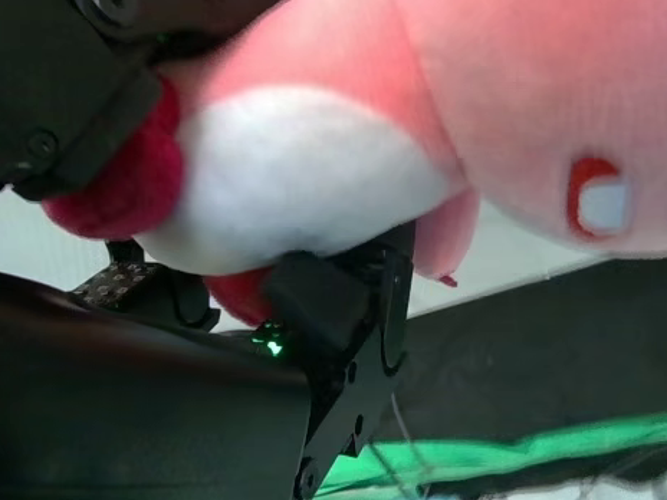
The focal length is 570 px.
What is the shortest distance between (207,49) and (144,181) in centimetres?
2.2

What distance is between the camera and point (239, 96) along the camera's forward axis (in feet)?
0.264

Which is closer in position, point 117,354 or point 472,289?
point 117,354

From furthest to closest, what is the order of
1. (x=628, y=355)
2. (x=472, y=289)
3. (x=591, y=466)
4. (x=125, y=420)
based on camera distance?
(x=591, y=466)
(x=628, y=355)
(x=472, y=289)
(x=125, y=420)

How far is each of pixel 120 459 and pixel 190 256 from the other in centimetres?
4.2

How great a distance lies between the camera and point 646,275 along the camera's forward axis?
65.0cm

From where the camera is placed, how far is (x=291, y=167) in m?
0.085

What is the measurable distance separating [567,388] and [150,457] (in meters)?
0.679

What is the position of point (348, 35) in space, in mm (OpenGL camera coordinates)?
(2, 30, -78)

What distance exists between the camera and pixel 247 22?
84 mm

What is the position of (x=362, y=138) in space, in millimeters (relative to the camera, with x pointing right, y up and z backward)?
(4, 17, -84)

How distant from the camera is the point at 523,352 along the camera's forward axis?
69.1 centimetres

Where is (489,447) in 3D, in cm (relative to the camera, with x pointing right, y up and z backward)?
(18.8, -23.8, -69.2)

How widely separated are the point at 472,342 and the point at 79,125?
0.696 metres

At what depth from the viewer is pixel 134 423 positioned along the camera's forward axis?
0.063m

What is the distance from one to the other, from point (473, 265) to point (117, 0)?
35.2 cm

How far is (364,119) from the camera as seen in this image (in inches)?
3.23

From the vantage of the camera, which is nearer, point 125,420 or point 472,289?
point 125,420

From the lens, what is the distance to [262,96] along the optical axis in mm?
80

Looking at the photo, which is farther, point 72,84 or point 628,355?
point 628,355

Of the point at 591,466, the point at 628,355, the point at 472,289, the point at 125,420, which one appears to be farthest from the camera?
the point at 591,466

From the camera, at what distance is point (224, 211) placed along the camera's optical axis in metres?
0.090
